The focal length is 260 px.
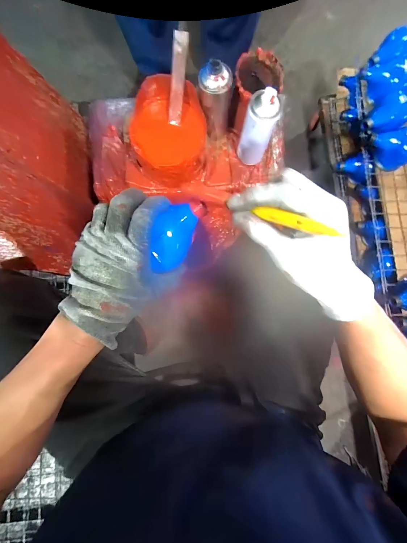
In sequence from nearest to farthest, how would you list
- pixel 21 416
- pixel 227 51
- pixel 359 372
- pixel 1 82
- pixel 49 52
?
1. pixel 21 416
2. pixel 359 372
3. pixel 1 82
4. pixel 227 51
5. pixel 49 52

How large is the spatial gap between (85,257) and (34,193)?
0.360 meters

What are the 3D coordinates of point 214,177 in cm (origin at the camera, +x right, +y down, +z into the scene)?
(2.8, -22.8, 62.6)

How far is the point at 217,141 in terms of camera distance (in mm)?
626

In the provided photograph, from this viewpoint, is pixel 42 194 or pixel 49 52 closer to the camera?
pixel 42 194

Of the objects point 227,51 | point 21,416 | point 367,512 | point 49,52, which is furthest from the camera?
point 49,52

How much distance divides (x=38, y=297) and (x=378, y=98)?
34.16 inches

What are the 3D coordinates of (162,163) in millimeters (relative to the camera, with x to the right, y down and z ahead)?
(-86, -224, 540)

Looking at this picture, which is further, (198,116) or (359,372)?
(198,116)

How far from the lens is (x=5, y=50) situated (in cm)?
52.7

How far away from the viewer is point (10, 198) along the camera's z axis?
17.70 inches

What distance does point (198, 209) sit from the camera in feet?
0.969

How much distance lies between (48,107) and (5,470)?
0.729 meters

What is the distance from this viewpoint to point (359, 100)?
67.2 centimetres

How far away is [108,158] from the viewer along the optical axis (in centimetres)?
61.3

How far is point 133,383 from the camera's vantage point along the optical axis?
428 mm

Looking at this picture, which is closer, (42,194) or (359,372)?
(359,372)

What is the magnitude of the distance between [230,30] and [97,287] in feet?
2.832

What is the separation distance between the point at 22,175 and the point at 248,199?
1.656 feet

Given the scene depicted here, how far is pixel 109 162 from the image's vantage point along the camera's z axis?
2.004ft

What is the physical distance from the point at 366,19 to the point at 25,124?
1.269m

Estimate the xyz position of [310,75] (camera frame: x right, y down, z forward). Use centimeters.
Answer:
(38.7, -70.5, 93.4)

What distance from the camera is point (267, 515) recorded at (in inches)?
7.63
